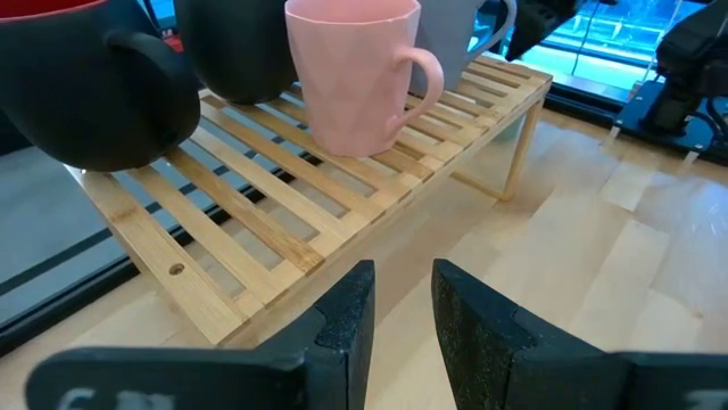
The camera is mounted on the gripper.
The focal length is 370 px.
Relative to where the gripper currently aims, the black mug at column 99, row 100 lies one hundred seventy-one millimetres to the left and forty-two millimetres up.
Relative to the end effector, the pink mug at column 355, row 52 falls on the left.
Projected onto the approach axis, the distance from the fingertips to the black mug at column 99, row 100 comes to one hundred thirty millimetres.
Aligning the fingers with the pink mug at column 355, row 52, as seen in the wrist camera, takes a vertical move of sixty-eight millimetres up.
